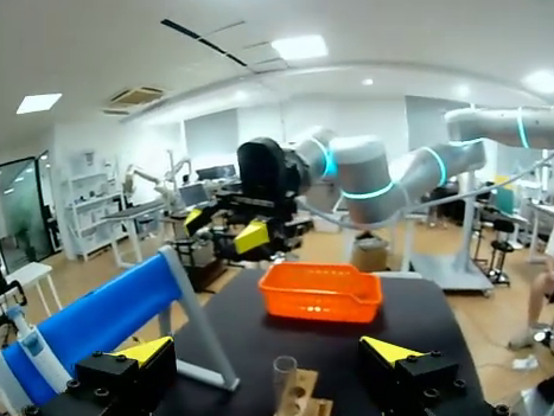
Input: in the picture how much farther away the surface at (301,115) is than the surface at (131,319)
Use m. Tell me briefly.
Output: With the surface at (131,319) set to zero depth, the surface at (301,115) sits at 4.95 m.
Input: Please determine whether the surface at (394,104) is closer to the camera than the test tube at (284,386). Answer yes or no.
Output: no
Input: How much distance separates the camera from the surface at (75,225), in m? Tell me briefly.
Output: Along the camera's viewing axis, the surface at (75,225) is 3.30 m out.
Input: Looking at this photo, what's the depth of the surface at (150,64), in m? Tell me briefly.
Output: The z-distance from the camera to the surface at (150,64) is 2.49 m.
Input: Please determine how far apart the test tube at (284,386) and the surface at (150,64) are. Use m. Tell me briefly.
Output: The test tube at (284,386) and the surface at (150,64) sit about 3.43 m from each other.
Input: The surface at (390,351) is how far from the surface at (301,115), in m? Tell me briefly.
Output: The distance separating the surface at (301,115) and the surface at (390,351) is roughly 5.54 m.
